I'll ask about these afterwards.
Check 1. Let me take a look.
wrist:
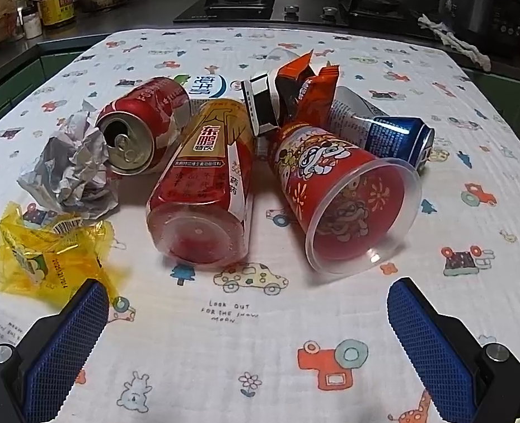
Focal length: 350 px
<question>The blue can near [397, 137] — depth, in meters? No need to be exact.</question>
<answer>Approximately 0.28 metres</answer>
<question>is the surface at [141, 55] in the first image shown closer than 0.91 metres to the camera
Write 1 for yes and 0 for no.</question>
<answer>1</answer>
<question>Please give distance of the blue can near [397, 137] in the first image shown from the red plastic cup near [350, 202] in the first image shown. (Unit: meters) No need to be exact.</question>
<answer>Approximately 0.08 metres</answer>
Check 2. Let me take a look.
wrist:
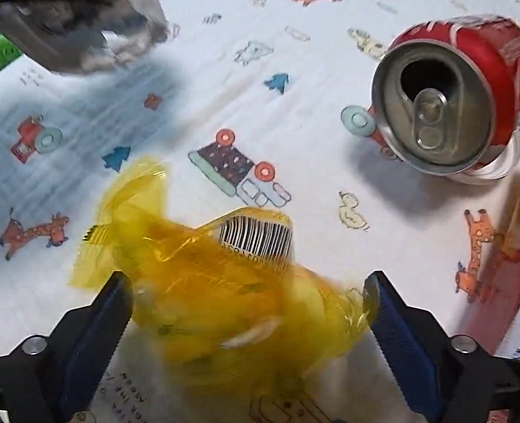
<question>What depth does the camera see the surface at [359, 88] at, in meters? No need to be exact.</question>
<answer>Approximately 0.20 metres</answer>
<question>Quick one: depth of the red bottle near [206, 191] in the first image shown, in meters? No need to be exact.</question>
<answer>Approximately 0.21 metres</answer>
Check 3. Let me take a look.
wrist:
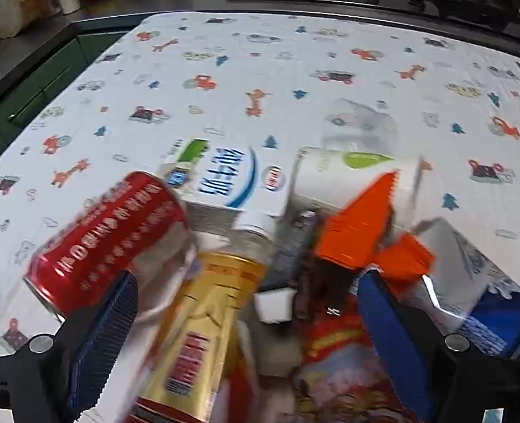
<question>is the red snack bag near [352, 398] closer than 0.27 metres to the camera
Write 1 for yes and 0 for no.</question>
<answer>1</answer>
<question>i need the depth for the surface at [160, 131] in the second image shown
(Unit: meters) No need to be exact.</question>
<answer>Approximately 0.19 metres</answer>
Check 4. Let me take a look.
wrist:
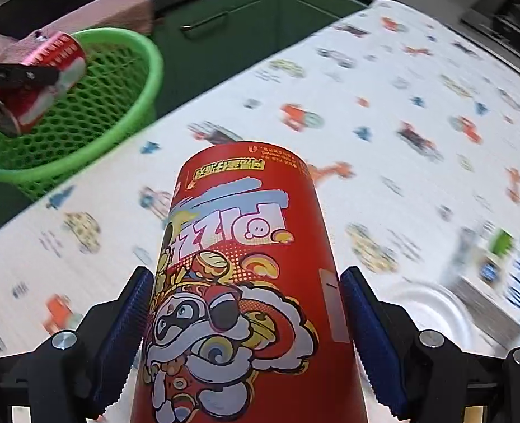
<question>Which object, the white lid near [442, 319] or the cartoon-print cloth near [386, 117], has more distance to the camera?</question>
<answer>The cartoon-print cloth</answer>
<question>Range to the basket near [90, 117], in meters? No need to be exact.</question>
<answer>Approximately 0.52 metres</answer>
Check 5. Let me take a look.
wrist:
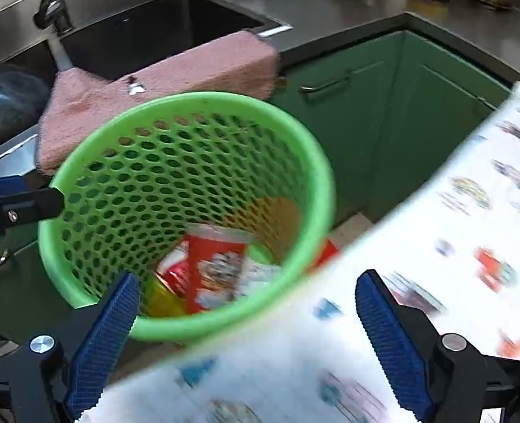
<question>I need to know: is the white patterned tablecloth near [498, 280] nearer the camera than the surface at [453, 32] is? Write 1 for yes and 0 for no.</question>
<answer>1</answer>
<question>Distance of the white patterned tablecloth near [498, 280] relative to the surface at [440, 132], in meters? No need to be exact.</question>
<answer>Approximately 0.58 metres</answer>
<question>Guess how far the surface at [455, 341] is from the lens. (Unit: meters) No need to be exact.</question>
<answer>Approximately 0.07 metres</answer>
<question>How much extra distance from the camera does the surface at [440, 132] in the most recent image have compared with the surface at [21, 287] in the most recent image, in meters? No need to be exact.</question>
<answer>Approximately 0.26 metres</answer>
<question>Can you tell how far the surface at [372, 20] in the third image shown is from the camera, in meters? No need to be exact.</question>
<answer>Approximately 0.53 metres</answer>
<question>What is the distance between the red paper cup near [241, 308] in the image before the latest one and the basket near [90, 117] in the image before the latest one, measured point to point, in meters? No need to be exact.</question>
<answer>Approximately 0.55 metres</answer>
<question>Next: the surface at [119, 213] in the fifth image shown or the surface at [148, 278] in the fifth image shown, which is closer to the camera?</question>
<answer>The surface at [119, 213] in the fifth image shown</answer>
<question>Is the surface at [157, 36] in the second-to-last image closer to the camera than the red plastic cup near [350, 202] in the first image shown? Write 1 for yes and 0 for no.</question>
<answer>0</answer>
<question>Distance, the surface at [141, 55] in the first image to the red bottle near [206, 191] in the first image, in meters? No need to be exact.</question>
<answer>Approximately 0.50 metres</answer>
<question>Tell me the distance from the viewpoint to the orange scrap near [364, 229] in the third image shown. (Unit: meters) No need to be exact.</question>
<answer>Approximately 0.16 metres</answer>
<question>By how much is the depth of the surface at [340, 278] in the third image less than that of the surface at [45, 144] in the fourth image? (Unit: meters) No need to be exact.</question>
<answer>0.32 metres</answer>
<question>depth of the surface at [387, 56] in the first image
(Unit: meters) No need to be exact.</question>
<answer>Approximately 0.58 metres</answer>
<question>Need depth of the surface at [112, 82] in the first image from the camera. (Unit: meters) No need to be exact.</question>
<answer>Approximately 0.49 metres</answer>
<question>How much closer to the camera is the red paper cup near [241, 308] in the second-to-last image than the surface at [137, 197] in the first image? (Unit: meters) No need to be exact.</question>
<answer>0.22 metres</answer>
